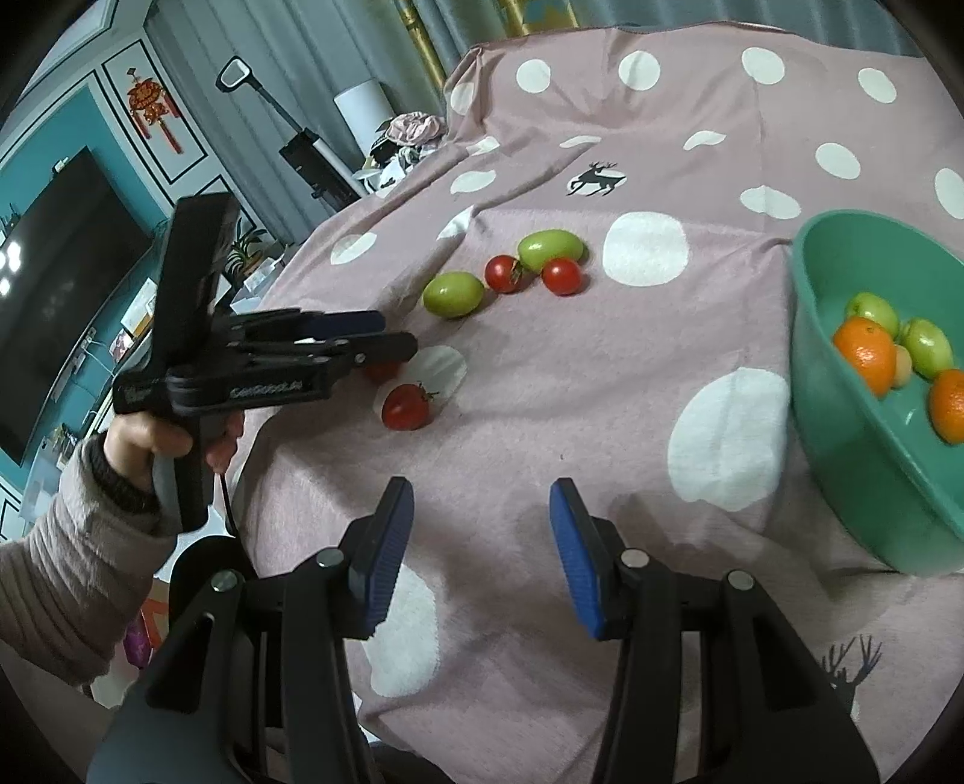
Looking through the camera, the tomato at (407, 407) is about 22 cm away.
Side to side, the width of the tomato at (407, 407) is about 3 cm.
